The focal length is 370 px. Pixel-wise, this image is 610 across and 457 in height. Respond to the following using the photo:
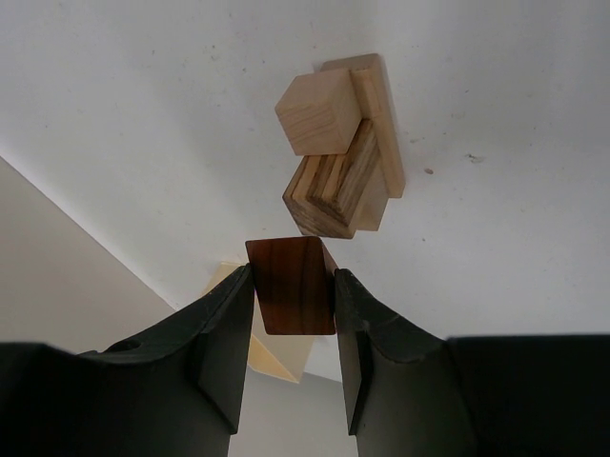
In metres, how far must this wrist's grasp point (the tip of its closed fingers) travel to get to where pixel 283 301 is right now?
0.01

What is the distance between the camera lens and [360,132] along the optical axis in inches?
7.62

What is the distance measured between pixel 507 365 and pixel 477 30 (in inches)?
6.76

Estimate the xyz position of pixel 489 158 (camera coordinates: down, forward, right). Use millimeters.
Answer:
(-42, 208, 102)

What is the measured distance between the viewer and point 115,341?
590 millimetres

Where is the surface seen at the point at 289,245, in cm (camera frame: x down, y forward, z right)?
(0.4, 14.1, -0.7)

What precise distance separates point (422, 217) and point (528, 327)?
15.9 centimetres

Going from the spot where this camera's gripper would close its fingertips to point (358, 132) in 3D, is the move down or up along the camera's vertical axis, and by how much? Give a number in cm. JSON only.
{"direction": "up", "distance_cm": 6.9}

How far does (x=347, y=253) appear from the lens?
0.34 meters

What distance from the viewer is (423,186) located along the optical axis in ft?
0.79

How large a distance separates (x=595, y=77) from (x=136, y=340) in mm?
199

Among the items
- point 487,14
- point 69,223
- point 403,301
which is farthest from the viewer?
point 69,223

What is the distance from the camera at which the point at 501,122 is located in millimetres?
189

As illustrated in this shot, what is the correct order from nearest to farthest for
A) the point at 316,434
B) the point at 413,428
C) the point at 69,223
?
the point at 413,428 < the point at 69,223 < the point at 316,434

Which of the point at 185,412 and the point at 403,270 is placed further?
the point at 403,270

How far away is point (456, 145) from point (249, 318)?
0.500 ft

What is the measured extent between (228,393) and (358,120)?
14.9cm

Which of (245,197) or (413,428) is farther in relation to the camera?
(245,197)

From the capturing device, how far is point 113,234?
50.3 cm

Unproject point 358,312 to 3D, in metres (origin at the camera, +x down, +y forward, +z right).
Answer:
(0.020, 0.094, 0.013)

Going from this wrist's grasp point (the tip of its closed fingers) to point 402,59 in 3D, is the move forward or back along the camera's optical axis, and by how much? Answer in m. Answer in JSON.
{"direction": "forward", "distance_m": 0.032}

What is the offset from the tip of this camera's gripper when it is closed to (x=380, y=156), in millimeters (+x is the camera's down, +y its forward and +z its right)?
(-61, 64, 48)

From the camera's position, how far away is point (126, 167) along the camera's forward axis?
35.4 centimetres

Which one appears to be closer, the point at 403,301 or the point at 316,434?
the point at 403,301

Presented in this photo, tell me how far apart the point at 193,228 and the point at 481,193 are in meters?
0.29

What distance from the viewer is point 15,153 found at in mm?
413

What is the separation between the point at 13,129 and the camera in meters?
0.37
